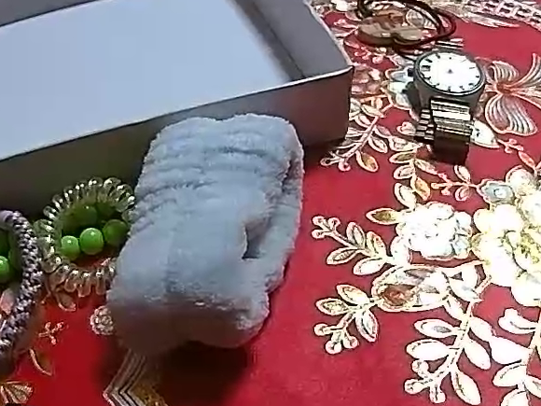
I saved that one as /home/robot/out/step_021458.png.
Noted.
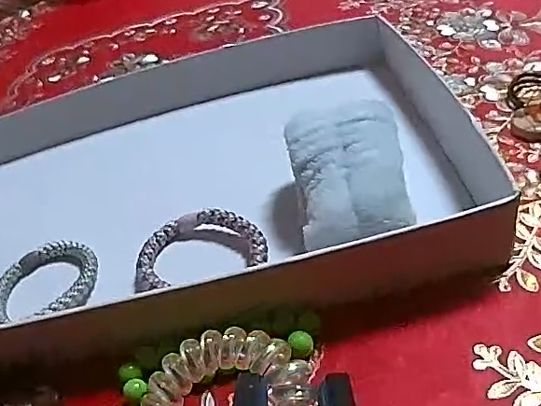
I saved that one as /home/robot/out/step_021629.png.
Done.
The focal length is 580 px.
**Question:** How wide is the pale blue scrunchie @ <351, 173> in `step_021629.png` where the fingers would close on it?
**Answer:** Probably around 4.7 cm.

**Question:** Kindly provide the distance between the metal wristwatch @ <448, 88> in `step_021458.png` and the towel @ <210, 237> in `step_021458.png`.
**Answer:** Around 15.1 cm, point to point.

